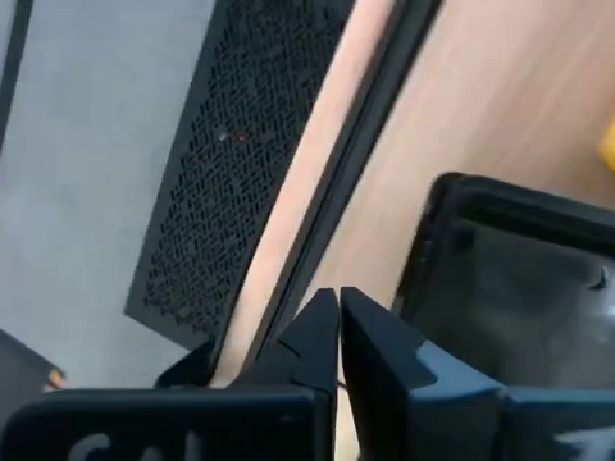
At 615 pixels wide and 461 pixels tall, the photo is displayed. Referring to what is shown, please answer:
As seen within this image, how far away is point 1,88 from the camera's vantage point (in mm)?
1424

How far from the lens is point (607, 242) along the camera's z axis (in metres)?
0.147

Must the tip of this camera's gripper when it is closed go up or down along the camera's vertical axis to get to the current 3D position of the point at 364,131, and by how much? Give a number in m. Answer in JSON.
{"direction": "up", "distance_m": 0.075}

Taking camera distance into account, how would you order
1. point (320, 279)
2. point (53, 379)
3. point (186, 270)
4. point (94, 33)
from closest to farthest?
point (320, 279), point (186, 270), point (94, 33), point (53, 379)

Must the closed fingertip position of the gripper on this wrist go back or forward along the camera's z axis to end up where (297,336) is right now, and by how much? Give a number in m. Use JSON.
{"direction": "back", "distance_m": 0.034}

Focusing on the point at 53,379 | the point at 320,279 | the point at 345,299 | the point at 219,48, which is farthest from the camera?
the point at 53,379

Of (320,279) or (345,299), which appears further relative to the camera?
(320,279)

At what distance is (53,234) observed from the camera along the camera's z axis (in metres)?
1.428

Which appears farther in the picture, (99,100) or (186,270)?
(99,100)

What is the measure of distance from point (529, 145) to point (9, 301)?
185.1cm

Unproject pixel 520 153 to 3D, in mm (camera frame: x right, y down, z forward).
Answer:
(99, -36, 194)

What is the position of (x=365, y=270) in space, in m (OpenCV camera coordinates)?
(0.031, 0.022, 0.222)

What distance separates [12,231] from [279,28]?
1444 millimetres

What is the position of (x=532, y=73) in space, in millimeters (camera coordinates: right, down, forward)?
(102, -71, 189)

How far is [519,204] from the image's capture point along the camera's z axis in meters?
0.146

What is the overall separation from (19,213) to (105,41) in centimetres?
69.4

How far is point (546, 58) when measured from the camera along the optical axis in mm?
187

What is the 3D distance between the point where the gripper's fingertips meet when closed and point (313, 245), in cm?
13.8

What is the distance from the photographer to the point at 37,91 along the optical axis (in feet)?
4.518

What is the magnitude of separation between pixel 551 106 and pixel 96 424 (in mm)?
213

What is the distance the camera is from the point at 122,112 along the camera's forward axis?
1.289m

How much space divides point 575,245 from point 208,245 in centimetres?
51.1

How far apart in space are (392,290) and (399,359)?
6.10 inches

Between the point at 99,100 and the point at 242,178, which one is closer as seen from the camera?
the point at 242,178

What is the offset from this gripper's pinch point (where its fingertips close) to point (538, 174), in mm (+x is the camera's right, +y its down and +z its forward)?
(99, -46, 83)

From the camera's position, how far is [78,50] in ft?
4.306

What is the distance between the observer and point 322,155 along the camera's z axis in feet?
0.817
